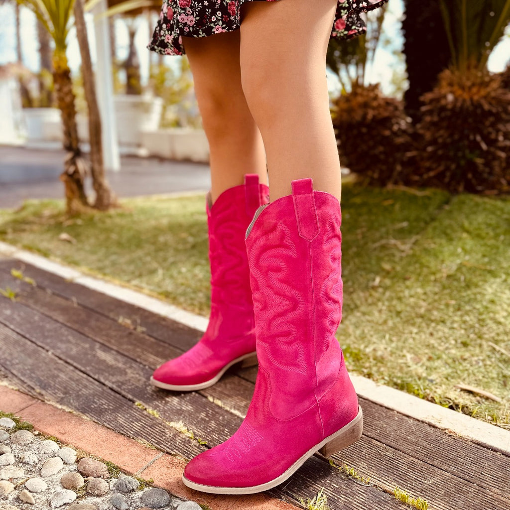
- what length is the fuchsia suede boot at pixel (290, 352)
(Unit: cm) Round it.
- approximately 46cm
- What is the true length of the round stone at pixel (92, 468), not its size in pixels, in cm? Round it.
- approximately 5cm
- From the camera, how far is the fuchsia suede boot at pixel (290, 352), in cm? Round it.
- approximately 111cm
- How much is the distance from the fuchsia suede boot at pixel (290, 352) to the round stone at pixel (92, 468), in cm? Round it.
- approximately 34cm
